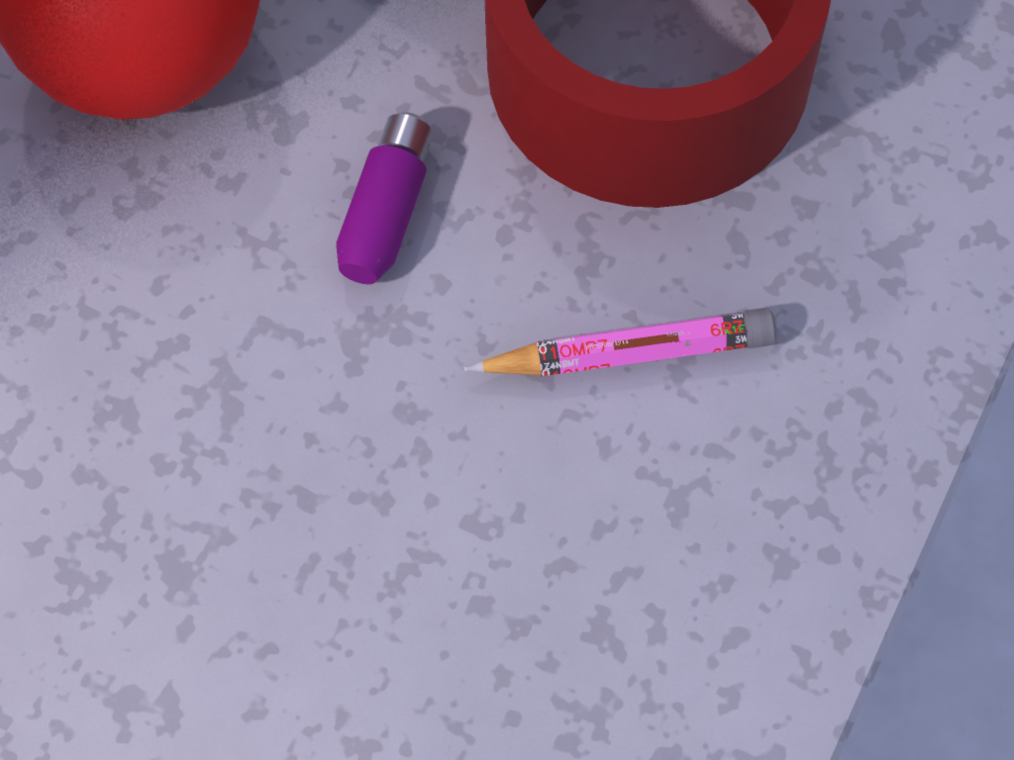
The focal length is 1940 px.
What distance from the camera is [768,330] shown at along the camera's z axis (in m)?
0.531

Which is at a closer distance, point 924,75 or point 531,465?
point 531,465

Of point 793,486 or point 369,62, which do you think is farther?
point 369,62

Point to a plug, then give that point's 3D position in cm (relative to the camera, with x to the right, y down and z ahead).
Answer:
[384, 199], at (-3.4, -5.0, 54.0)

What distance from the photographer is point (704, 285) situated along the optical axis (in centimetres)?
54.8

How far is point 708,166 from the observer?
541 mm

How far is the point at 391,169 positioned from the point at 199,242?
0.060m

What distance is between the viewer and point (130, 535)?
1.706ft

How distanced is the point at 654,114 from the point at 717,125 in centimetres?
1.9

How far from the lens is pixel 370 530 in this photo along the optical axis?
52.0 cm

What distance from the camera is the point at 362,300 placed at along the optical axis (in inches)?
21.54

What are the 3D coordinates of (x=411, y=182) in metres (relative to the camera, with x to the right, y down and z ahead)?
(-0.027, -0.055, 0.546)

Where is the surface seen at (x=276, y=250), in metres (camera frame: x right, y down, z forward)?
(-0.066, -0.037, 0.554)

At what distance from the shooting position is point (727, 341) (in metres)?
0.532

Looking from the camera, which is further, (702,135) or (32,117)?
(32,117)

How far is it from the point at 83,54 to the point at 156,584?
143 mm

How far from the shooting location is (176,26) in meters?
0.521

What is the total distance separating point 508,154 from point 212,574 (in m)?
0.149
